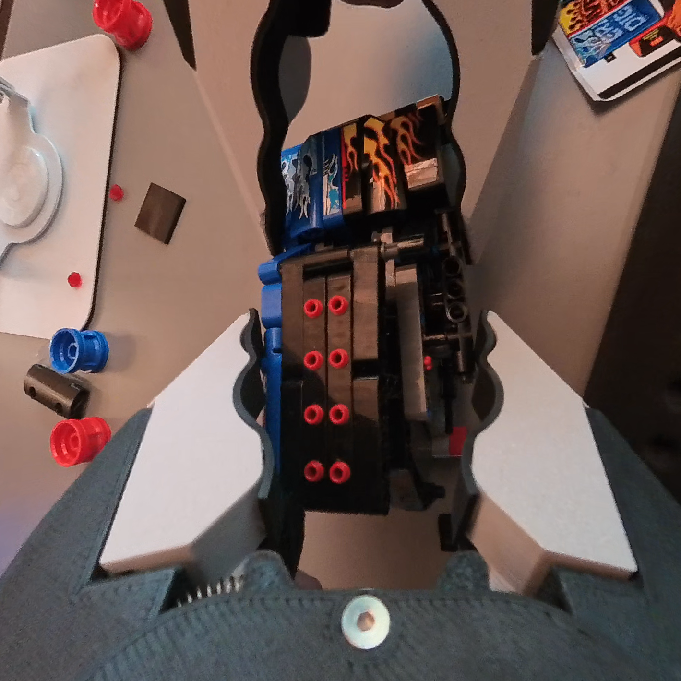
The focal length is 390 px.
Question: Depth order question: does the lego car at [347, 391] come after the counter at [187, 292] going away from the camera? Reply YES or NO.
Answer: NO

Question: Report the depth value at pixel [44, 407]. (Unit: inches) Leave out the unit.
Answer: 12

Question: If I'm looking through this camera, how far away is pixel [610, 276] (inches)? Leave out the unit.
Answer: 6

